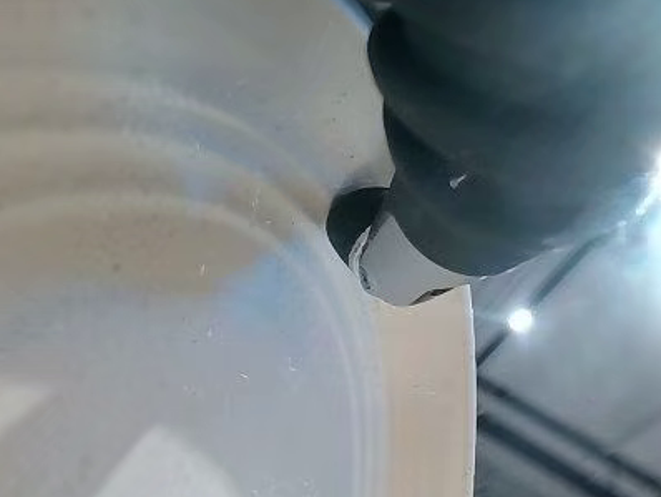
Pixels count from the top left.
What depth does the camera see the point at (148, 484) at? Around 137mm
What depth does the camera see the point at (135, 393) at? Around 118mm
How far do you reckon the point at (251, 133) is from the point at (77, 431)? Around 78mm
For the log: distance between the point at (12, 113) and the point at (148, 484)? Around 103mm
